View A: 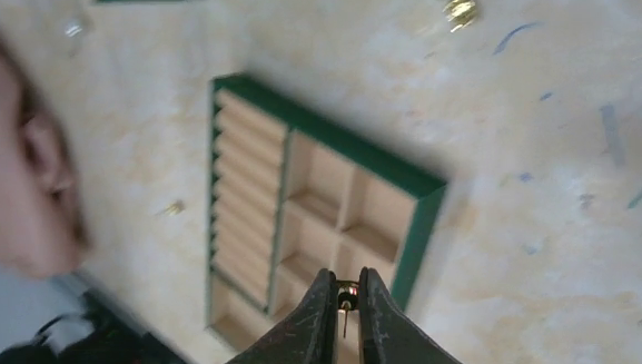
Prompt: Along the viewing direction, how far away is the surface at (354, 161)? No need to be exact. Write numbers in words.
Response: nine inches

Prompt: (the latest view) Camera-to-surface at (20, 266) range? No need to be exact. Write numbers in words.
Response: twenty-five inches

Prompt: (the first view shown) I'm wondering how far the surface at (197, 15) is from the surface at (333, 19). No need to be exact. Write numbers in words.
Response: five inches

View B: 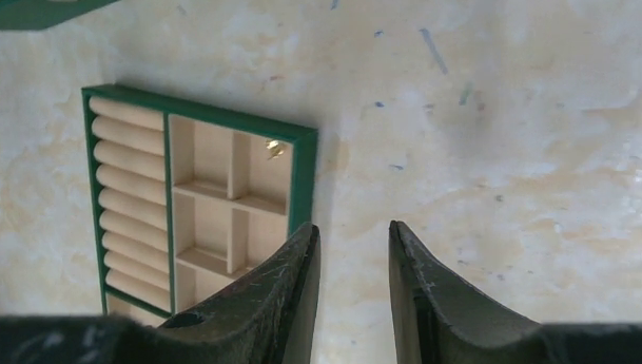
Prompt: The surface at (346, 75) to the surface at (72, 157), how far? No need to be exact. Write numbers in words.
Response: nine inches

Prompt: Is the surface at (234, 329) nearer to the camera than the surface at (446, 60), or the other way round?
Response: the surface at (234, 329)

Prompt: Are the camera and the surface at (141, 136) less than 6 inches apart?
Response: no

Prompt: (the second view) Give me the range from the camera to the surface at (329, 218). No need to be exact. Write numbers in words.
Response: eleven inches

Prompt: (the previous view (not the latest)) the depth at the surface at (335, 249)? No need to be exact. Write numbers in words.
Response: eleven inches

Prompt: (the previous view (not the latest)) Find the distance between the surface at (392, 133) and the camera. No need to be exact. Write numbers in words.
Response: ten inches

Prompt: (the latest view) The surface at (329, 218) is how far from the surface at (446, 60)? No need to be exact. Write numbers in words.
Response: four inches

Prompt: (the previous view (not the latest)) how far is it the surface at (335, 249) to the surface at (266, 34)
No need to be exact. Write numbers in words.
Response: five inches

